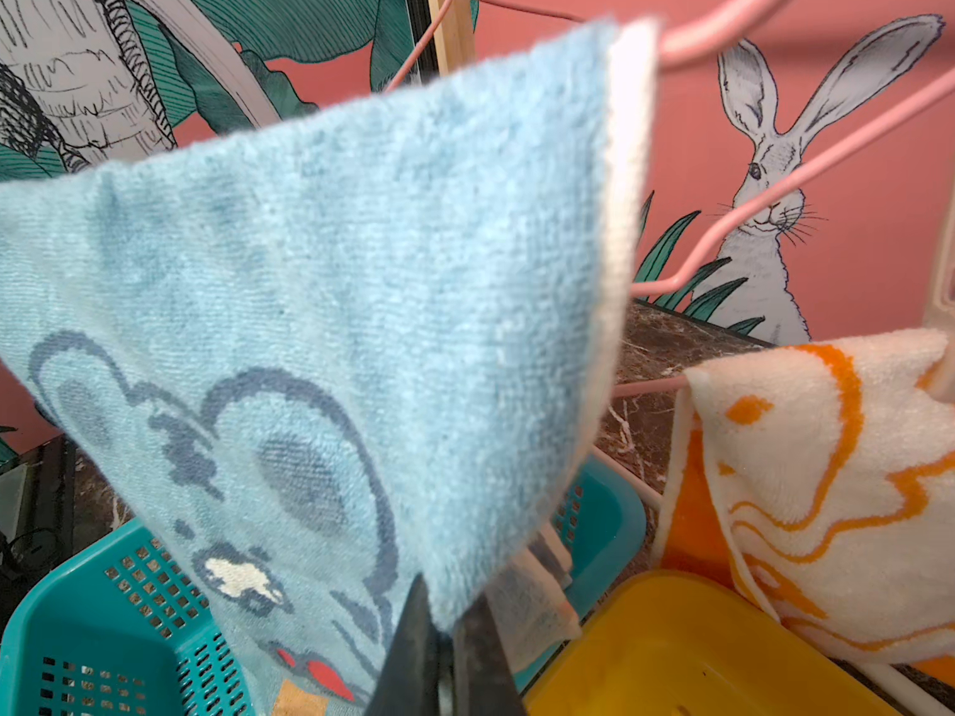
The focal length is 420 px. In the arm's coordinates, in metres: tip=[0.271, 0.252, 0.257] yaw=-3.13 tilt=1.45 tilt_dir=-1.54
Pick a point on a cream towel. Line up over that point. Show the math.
Cream towel: at (862, 470)
Where the gripper would land: (442, 590)
Offset right in the picture ≈ 0.145 m
Offset up in the picture ≈ 0.053 m
Picture right, in the arm's axes = (cos(yaw), sin(yaw)) = (cos(-3.13), sin(-3.13)) = (-1.000, -0.012)
Picture up, in the arm's axes = (-sin(yaw), cos(yaw)) = (0.012, -1.000)
Move = offset right · picture right + offset up · picture up = 0.145 · (-1.000, -0.012) + 0.053 · (0.012, -1.000) = (-0.144, -0.055) m
New position = tip + move = (0.271, 0.252) + (-0.144, -0.055) = (0.127, 0.197) m
Length of the move = √((-0.144)² + (-0.055)²) = 0.154 m
Lined up already (within 0.02 m)? 0.154 ≥ 0.02, so no
